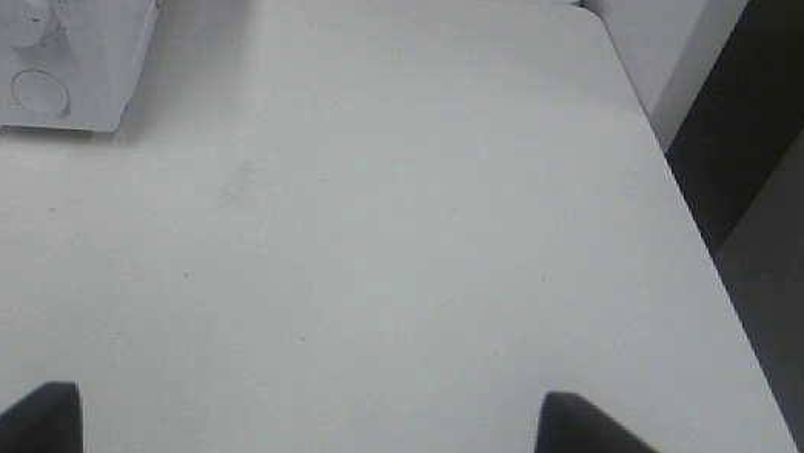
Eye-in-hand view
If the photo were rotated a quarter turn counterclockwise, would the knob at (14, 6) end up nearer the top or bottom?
bottom
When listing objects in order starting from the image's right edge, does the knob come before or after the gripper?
after
